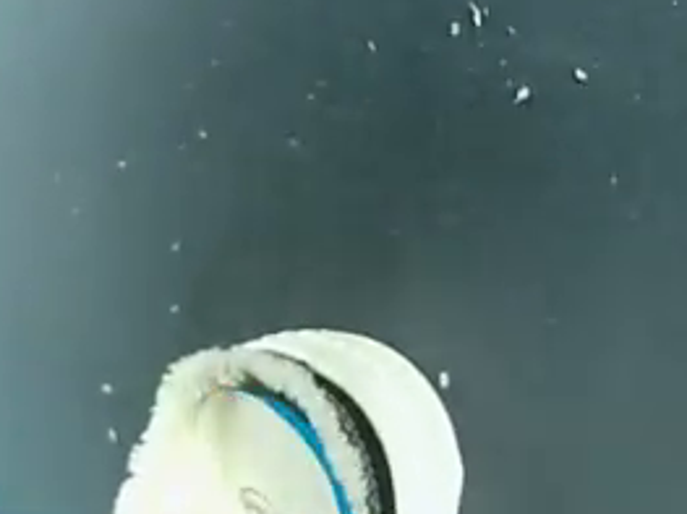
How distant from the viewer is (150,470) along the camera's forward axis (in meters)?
0.122

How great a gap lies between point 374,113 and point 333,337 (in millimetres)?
64

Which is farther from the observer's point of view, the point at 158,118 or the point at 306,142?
the point at 158,118

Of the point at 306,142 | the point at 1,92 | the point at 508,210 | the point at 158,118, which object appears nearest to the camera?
the point at 508,210

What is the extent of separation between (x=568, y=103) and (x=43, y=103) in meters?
0.221

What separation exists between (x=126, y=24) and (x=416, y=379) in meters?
0.179

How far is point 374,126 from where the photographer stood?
15.3cm

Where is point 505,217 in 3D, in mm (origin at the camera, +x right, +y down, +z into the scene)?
(41, -11, 136)

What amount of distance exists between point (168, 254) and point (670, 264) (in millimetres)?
155

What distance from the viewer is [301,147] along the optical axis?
0.534 ft

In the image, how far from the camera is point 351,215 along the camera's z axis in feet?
0.508

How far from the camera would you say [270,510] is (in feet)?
0.407

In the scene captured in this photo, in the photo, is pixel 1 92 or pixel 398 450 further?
pixel 1 92

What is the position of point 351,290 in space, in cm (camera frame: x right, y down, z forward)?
(0.2, 0.9, 15.4)

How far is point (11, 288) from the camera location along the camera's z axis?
0.763ft

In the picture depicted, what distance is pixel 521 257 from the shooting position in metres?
0.134

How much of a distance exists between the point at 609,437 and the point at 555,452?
15 mm

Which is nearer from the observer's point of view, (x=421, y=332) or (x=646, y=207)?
(x=646, y=207)

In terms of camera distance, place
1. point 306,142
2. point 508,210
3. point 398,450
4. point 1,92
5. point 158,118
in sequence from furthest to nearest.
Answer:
point 1,92 → point 158,118 → point 306,142 → point 508,210 → point 398,450

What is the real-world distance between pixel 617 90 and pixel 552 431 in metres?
0.088

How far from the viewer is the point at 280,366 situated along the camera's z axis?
0.109 meters

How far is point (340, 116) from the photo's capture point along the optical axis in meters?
0.157

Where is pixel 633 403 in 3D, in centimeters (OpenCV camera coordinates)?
(7.2, 3.4, 11.9)
